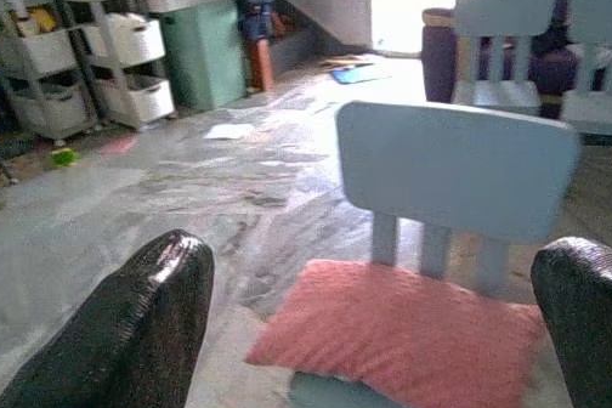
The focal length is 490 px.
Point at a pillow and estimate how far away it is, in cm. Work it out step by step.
Pixel: (413, 343)
Opposite edges: (290, 293), (524, 387)
Apparent size = √((524 − 290)² + (387 − 293)²) = 252 px
Actual size ≈ 38.2 cm
Depth = focal length × actual size / apparent size = 490 × 38.2 / 252 = 74.3 cm
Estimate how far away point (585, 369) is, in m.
0.085
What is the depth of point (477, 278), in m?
0.782
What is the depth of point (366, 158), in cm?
78.3
